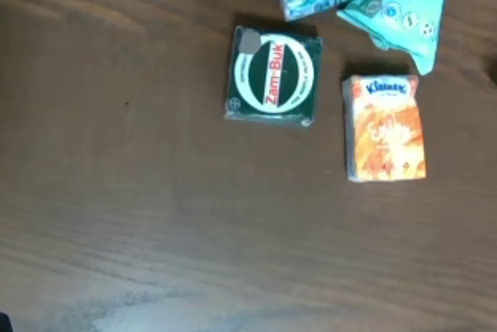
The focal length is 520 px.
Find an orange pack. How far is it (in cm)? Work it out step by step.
Location: (383, 118)
Edges: (381, 75), (387, 179)
Size in the image = sqrt((387 - 381)^2 + (179 - 75)^2) = 104 px
Actual size: about 7.2 cm
Distance from the camera = focal length * actual size / size in the image = 520 * 7.2 / 104 = 36.0 cm
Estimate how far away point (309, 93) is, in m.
0.36
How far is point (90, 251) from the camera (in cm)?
36.6
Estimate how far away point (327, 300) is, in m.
0.38
